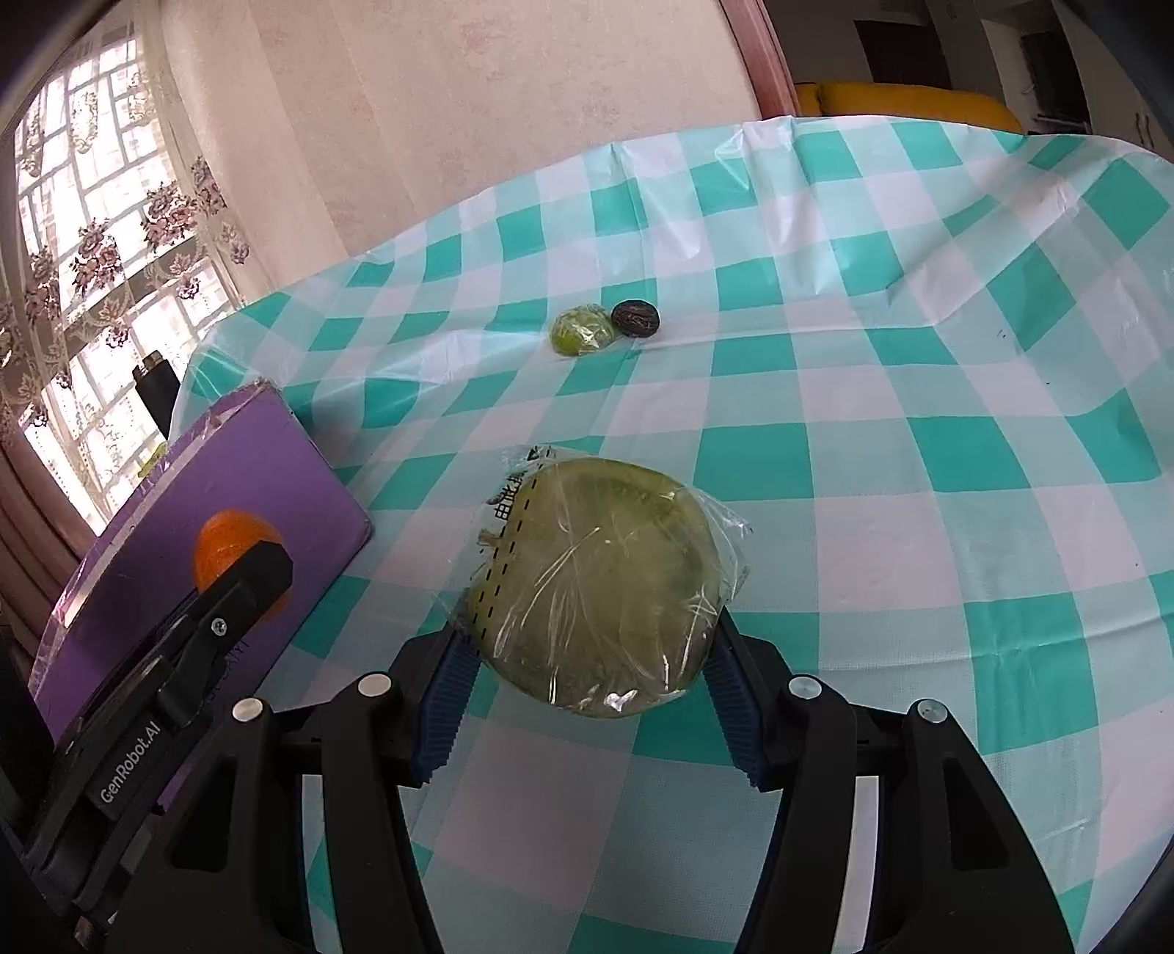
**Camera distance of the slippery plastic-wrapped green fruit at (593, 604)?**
9.6 cm.

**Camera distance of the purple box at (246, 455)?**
19.1 cm.

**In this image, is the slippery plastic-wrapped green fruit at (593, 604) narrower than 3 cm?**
No.

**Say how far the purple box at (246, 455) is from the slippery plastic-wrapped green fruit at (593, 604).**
21.1 cm.

